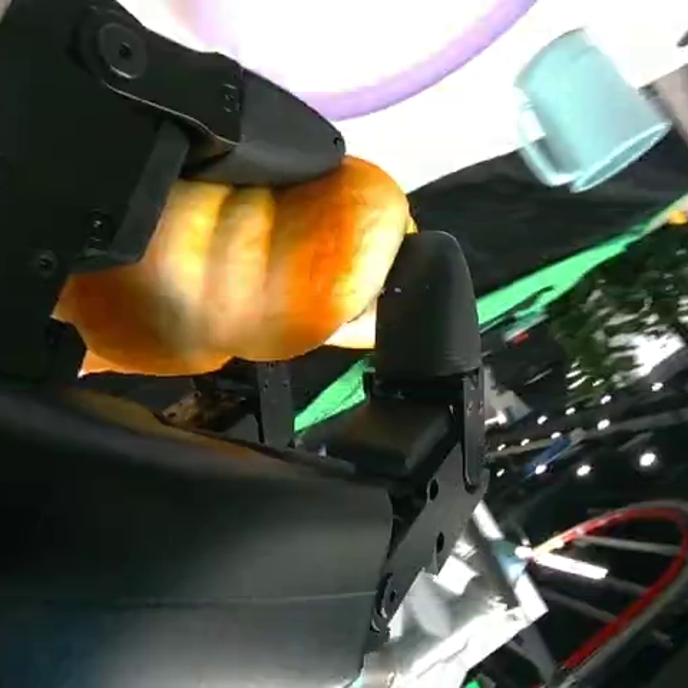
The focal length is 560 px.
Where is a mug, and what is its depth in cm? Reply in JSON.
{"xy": [596, 122], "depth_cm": 38.9}
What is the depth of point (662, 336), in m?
4.165
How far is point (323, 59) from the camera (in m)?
0.257
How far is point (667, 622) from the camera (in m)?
3.705
